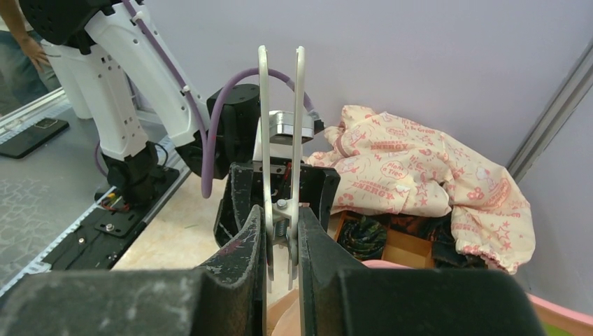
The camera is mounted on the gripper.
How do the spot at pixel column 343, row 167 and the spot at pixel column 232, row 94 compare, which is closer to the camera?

The spot at pixel column 232, row 94 is the nearer one.

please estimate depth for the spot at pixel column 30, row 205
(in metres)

The camera is 0.613 m from the spot at pixel column 30, row 205.

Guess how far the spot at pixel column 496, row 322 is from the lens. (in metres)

The spot at pixel column 496, row 322 sits about 0.030 m away.

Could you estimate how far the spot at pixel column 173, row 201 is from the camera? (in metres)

I'd say 0.651 m.

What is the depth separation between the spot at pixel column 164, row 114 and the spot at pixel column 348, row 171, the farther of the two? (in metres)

Roughly 0.151 m.

